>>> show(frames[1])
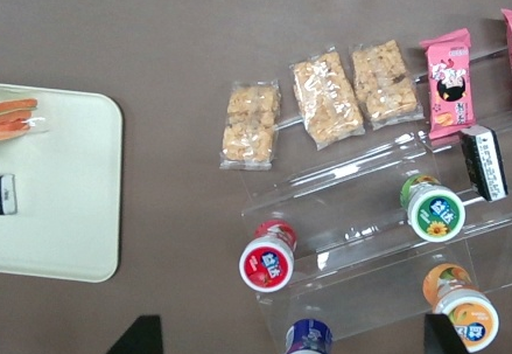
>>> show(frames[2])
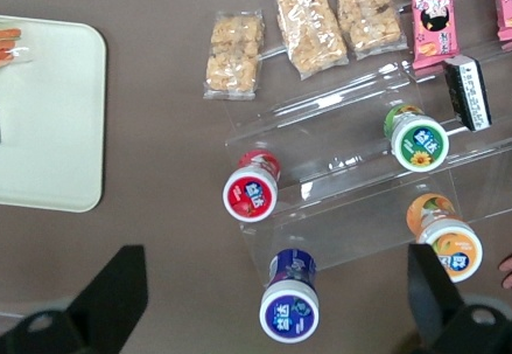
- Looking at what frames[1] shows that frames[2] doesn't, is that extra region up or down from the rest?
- Up.
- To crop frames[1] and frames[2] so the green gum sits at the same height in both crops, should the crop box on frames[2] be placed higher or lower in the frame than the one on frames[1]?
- Higher.
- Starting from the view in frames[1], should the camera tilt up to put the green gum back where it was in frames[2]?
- No.
